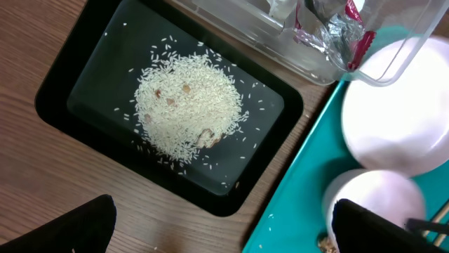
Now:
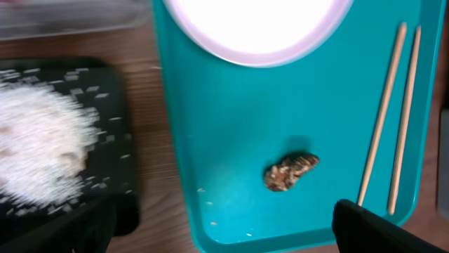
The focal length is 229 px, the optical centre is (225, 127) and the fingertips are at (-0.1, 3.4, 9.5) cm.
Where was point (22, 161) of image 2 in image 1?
[177, 115]
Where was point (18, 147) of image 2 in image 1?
[181, 104]
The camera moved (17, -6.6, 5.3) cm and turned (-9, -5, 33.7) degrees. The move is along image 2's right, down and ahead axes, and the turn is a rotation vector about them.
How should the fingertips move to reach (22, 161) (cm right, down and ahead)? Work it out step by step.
Same point in image 1: (177, 115)
Lens distortion: small
With the camera's turn undone = (177, 115) rotated by (9, 5, -33.7) degrees = (187, 104)
Disparity in x = 187 - 22 = 165 px
Pixels from centre = 187 - 225 = -38 px
Depth = (focal length * move right - pixels from centre * move ahead) / disparity = (229 * 17 - (-38) * 5.3) / 165 = (3893 - (-201.4)) / 165 = 4094.4 / 165 = 24.8 cm
Right of the camera ~ -22.3 cm
Down from the camera ~ 3.8 cm
From the fingertips = (right, down, depth) - fingertips = (-22.3, 3.8, 24.8) - (-0.1, 3.4, 9.5) = (-22.2, 0.4, 15.3) cm
Between the fingers? no
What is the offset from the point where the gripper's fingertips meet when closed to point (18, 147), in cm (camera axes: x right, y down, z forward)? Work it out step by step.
Same point in image 1: (181, 104)
Lens distortion: small
With the camera's turn undone = (181, 104) rotated by (9, 5, -33.7) degrees = (184, 93)
Disparity in x = 184 - 18 = 166 px
Pixels from centre = 184 - 225 = -41 px
Depth = (focal length * move right - pixels from centre * move ahead) / disparity = (229 * 17 - (-41) * 5.3) / 166 = (3893 - (-217.3)) / 166 = 4110.3 / 166 = 24.8 cm
Right of the camera ~ -22.7 cm
Down from the camera ~ 2.3 cm
From the fingertips = (right, down, depth) - fingertips = (-22.7, 2.3, 24.8) - (-0.1, 3.4, 9.5) = (-22.6, -1.1, 15.3) cm
Between the fingers? no
